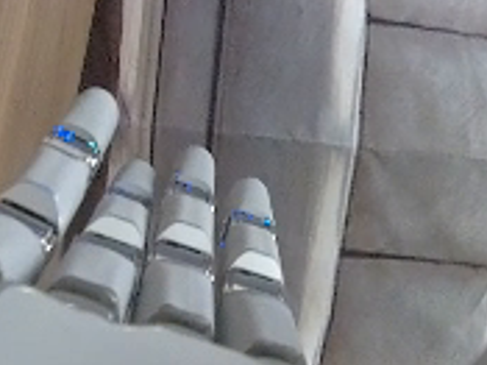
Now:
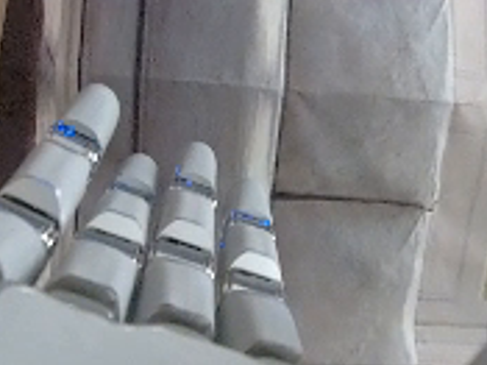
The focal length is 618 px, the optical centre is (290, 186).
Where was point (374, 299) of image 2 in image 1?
[442, 362]
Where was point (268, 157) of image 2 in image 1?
[338, 214]
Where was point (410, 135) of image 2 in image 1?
[485, 195]
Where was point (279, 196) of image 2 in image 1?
[349, 253]
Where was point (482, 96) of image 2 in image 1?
out of view
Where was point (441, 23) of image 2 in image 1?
out of view
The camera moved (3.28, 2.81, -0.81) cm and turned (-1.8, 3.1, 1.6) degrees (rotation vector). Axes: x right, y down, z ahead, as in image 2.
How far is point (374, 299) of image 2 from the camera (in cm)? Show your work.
In image 1: (442, 362)
Lens distortion: small, but non-square pixels can throw off triangulation
Depth: about 57.9 cm
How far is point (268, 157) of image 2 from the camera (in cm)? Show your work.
In image 1: (338, 214)
Lens distortion: small
With the camera's turn undone = (338, 214) rotated by (1.8, -3.1, -1.6) degrees = (305, 194)
Disparity in x = 305 - 268 = 37 px
Pixels from centre = 305 - 290 = 15 px
Depth = (focal length * move right - pixels from centre * move ahead) / disparity = (618 * 3.28 - 15 * (-0.81)) / 37 = (2027.04 - (-12.15)) / 37 = 2039.19 / 37 = 55.1 cm
